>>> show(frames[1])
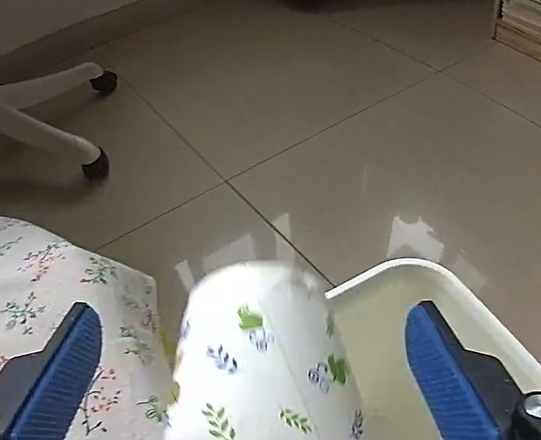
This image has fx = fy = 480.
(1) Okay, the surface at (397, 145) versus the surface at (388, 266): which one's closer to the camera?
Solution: The surface at (388, 266).
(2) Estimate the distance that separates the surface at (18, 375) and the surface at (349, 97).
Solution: About 38.8 in.
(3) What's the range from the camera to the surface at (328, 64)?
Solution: About 43.0 in.
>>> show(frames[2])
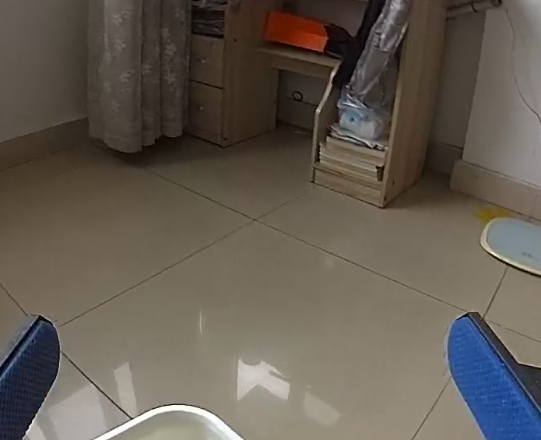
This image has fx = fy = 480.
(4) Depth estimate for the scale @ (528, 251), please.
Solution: About 43.2 in.
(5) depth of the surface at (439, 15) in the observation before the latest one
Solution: About 50.2 in.
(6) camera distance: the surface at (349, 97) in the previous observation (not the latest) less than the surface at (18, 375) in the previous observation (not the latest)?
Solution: Nope.
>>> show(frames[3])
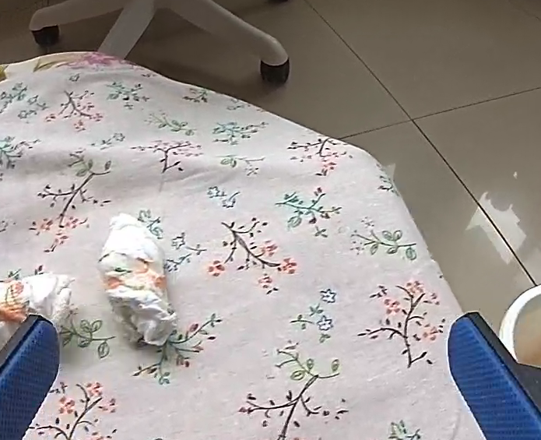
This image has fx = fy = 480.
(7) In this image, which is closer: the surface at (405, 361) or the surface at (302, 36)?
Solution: The surface at (405, 361).
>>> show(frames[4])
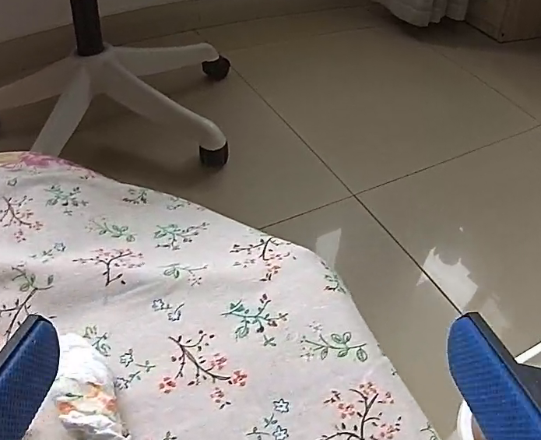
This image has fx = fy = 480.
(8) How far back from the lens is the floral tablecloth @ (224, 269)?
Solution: About 13.8 in.
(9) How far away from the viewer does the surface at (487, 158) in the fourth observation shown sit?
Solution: About 35.9 in.
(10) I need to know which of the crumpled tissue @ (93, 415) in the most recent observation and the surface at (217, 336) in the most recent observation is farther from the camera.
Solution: The surface at (217, 336) in the most recent observation.
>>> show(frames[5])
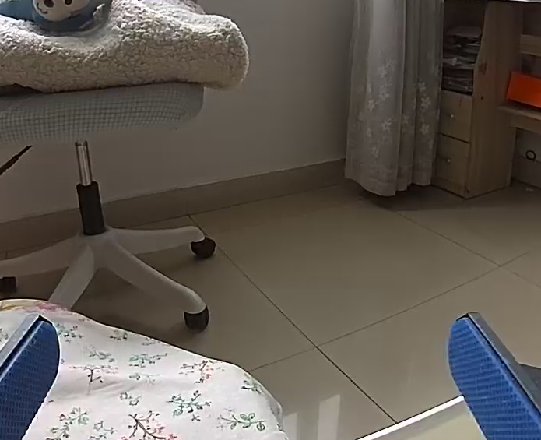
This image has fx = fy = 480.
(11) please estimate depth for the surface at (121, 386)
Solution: About 18.0 in.
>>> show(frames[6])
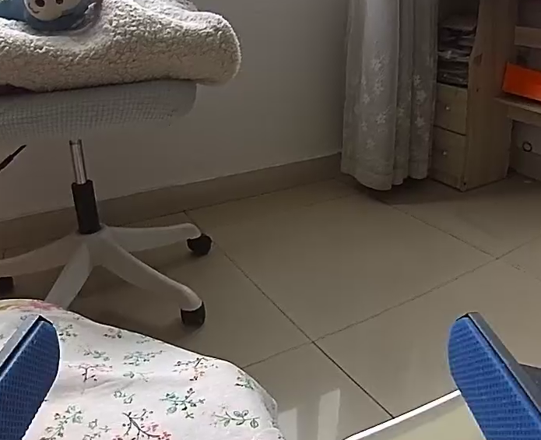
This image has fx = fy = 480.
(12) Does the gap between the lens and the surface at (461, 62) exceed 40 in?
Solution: Yep.
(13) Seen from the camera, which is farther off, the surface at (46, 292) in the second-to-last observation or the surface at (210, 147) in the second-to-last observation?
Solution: The surface at (210, 147) in the second-to-last observation.
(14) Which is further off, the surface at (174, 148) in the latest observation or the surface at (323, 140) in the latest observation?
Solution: The surface at (323, 140) in the latest observation.
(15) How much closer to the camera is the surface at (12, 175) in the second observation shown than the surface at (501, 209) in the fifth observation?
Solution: 8.5 in.
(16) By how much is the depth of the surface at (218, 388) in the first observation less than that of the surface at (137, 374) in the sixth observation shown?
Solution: 13.7 in.
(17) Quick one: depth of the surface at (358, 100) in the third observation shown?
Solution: About 31.8 in.
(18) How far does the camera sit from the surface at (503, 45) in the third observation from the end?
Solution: About 52.8 in.
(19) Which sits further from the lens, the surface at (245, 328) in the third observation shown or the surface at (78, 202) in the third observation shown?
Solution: The surface at (78, 202) in the third observation shown.
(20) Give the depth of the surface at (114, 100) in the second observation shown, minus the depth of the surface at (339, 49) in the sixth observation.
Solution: -11.7 in.
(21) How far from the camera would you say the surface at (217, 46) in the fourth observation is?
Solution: About 46.8 in.
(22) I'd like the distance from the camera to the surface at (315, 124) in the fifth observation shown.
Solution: About 65.5 in.
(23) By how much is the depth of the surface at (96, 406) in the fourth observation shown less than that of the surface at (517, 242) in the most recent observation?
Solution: 39.6 in.
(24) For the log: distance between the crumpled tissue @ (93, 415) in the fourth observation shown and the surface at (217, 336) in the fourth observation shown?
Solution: About 3.9 in.
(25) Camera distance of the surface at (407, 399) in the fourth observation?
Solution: About 11.3 in.
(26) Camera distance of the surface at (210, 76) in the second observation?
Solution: About 59.1 in.
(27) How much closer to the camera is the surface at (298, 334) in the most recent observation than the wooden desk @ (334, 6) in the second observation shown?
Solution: 21.2 in.
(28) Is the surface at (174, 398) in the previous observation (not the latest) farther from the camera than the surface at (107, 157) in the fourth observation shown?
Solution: Nope.
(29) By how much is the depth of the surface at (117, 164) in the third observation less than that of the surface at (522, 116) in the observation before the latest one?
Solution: 44.1 in.
